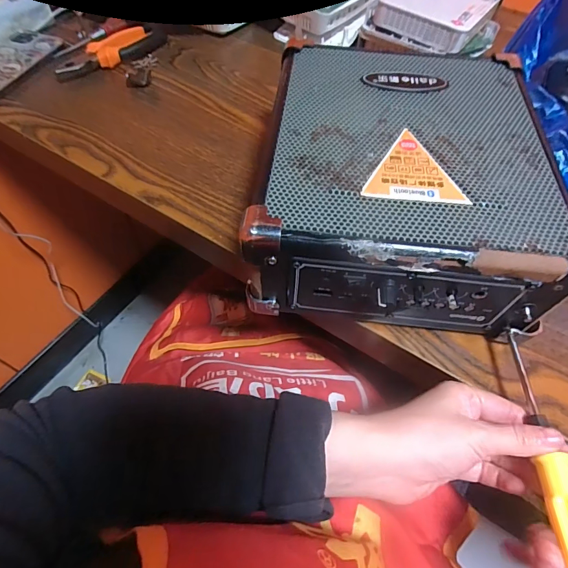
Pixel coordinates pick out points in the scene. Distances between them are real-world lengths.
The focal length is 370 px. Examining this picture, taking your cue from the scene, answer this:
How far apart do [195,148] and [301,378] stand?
0.27 meters

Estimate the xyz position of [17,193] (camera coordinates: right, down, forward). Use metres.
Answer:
(-0.469, -0.160, 0.654)

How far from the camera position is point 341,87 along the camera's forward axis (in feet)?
1.01

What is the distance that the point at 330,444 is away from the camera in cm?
21.4

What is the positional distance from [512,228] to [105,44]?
20.03 inches

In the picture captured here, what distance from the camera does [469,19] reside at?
17.82 inches

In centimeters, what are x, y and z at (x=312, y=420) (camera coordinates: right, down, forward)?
(1.6, 7.7, 21.1)

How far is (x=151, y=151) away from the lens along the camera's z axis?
1.289 feet

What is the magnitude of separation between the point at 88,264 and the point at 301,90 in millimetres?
752

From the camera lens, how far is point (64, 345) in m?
1.00

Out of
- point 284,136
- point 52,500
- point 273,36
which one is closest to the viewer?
point 52,500

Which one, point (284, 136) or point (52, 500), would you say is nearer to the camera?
point (52, 500)

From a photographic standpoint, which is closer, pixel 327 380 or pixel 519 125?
pixel 519 125

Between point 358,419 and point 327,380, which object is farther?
point 327,380

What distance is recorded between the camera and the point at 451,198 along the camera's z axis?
0.796 ft

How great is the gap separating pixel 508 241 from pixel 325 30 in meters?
0.43

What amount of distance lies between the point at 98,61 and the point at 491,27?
541 millimetres

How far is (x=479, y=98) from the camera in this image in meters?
0.30

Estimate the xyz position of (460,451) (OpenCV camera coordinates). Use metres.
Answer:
(0.100, 0.095, 0.211)

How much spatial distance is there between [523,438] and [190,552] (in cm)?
19.6

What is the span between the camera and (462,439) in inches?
8.42

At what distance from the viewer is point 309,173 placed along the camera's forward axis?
253 mm

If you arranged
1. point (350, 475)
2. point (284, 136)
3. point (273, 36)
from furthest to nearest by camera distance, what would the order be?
point (273, 36), point (284, 136), point (350, 475)
